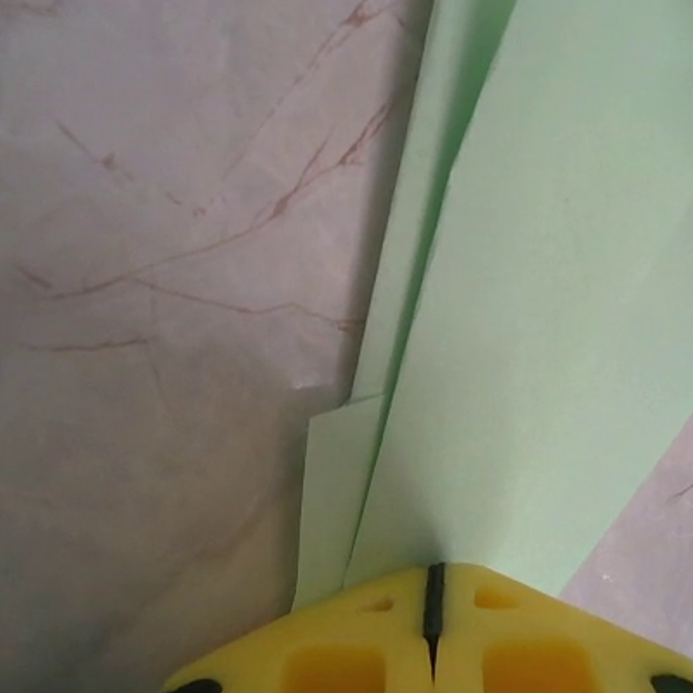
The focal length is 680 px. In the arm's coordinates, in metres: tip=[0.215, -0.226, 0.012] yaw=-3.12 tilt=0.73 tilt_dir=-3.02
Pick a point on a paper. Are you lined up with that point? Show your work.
Paper: pixel (595, 283)
Spot straight below the gripper: (421, 596)
Offset right in the image ≈ 0.030 m
Offset up in the image ≈ 0.039 m
Image right, in the arm's axes = (cos(yaw), sin(yaw)) = (cos(-3.12), sin(-3.12)) = (-1.000, -0.022)
Image up, in the arm's axes = (-sin(yaw), cos(yaw)) = (0.022, -1.000)
Move = offset right × image right + offset up × image up = 0.030 × (-1.000, -0.022) + 0.039 × (0.022, -1.000) = (-0.029, -0.040) m
Goal = tip + move = (0.215, -0.226) + (-0.029, -0.040) = (0.186, -0.266) m
Distance to move = √((-0.029)² + (-0.040)²) = 0.049 m
Lined up (within 0.02 m)? 0.049 ≥ 0.02, so no
